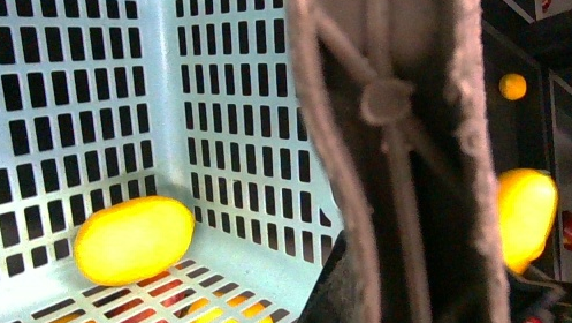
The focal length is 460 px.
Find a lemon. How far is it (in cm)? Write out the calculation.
Location: (135, 238)
Endpoints: (74, 258), (194, 223)
Apparent size = √((194 - 74)² + (258 - 223)²) = 125 px
Real size ≈ 7.9 cm
Depth = focal length × real size / apparent size = 460 × 7.9 / 125 = 29.1 cm
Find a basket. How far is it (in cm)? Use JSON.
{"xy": [122, 69], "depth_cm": 32.0}
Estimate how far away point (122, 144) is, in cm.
32.7
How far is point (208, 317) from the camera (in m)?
0.29
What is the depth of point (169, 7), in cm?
32.5
